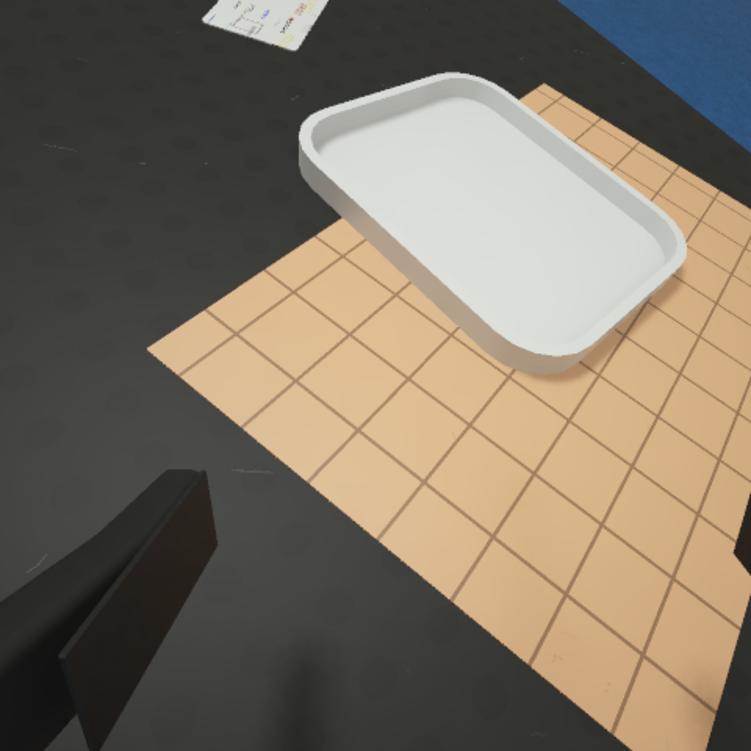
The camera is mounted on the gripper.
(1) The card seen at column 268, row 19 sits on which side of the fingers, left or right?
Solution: left
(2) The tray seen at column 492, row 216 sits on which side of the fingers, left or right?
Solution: right
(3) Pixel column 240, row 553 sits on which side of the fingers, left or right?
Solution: left
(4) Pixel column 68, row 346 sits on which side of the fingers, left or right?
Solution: left
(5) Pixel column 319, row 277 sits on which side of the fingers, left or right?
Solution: left
